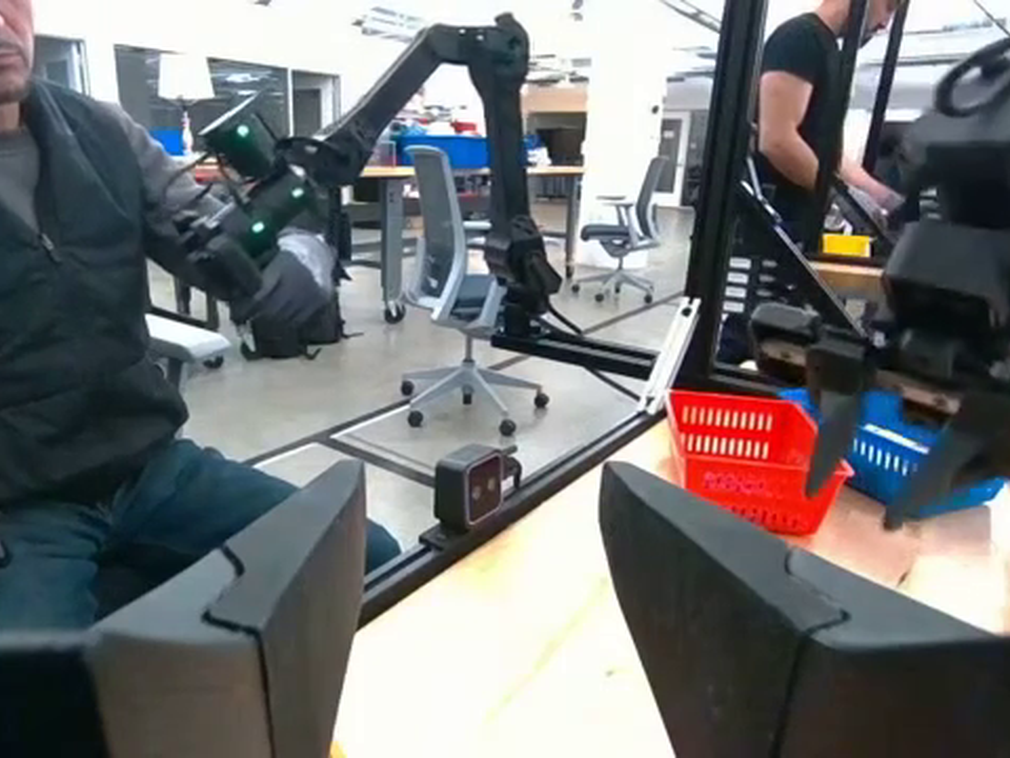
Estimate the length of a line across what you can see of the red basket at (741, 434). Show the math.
Actual span ≈ 15.7 cm
Edge pixels: (669, 411), (837, 495)
Apparent span = √((837 − 669)² + (495 − 411)²) = 188 px
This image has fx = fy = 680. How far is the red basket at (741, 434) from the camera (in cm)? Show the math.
Depth = focal length × actual span / apparent span = 680 × 15.7 / 188 = 56.8 cm
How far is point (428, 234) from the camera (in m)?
2.743
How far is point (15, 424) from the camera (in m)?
0.776
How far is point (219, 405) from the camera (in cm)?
307.8
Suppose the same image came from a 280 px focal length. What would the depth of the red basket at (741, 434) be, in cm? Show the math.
Depth = focal length × actual span / apparent span = 280 × 15.7 / 188 = 23.4 cm
